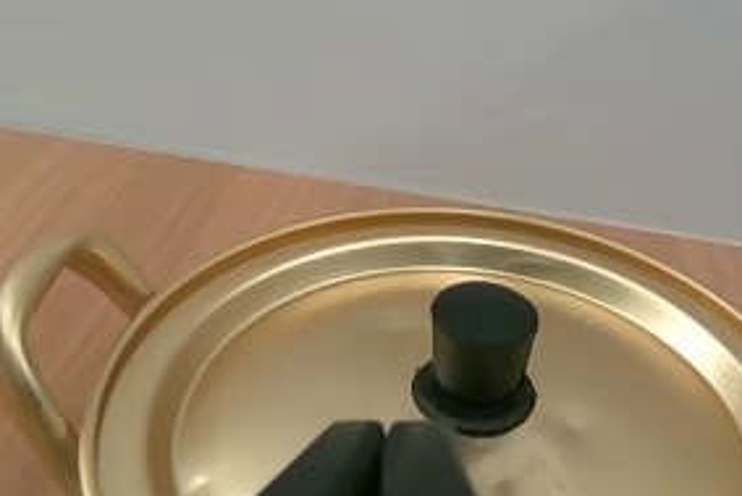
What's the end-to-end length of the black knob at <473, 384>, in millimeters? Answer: ~33 mm
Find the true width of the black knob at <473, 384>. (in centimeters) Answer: ~2.1 cm
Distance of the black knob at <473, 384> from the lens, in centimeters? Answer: ~21.8 cm
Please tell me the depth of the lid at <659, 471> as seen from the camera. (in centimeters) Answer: ~22.1 cm
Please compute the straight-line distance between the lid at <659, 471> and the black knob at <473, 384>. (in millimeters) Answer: ~45 mm
